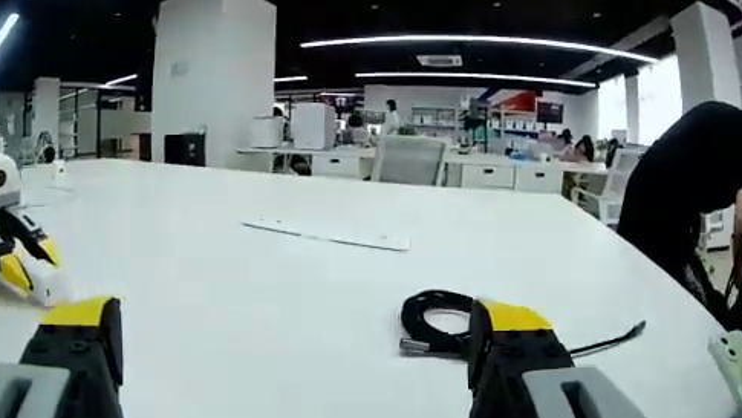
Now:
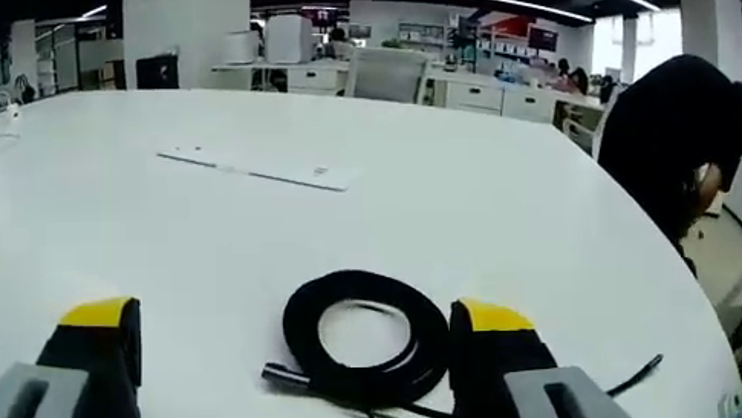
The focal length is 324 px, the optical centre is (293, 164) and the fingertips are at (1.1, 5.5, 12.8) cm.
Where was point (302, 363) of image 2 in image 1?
[418, 338]
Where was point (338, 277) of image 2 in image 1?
[429, 294]
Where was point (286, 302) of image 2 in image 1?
[401, 308]
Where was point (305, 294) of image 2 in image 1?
[411, 303]
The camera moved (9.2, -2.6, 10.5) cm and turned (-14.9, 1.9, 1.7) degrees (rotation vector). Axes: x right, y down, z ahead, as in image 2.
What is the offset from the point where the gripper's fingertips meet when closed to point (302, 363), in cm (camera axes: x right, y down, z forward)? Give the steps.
Same point in image 1: (418, 338)
Lens distortion: too large to triangulate
Estimated depth: about 13.4 cm
Right of the camera: about 0.4 cm
Down from the camera: about 9.6 cm
From the fingertips = (right, down, depth) - fingertips = (0.4, 9.6, 13.4) - (1.1, 5.5, 12.8) = (-0.7, 4.1, 0.6) cm
Would the fingertips close on that exact spot? no
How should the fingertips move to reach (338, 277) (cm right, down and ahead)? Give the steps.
Same point in image 1: (429, 294)
Lens distortion: too large to triangulate
Estimated depth: about 19.1 cm
Right of the camera: about 2.8 cm
Down from the camera: about 7.1 cm
From the fingertips = (right, down, depth) - fingertips = (2.8, 7.1, 19.1) - (1.1, 5.5, 12.8) = (1.7, 1.6, 6.3) cm
Would the fingertips close on that exact spot? no
